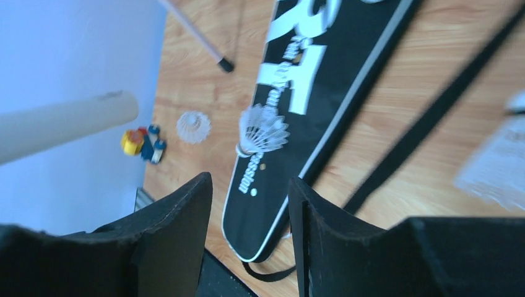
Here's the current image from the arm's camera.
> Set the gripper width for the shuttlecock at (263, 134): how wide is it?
Around 5.9 centimetres across.
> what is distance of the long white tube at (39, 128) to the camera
The depth is 33.6 centimetres.
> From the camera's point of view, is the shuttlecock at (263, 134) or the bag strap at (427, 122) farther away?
The shuttlecock is the farther one.
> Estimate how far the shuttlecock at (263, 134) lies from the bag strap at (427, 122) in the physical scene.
It comes to 17.8 centimetres.
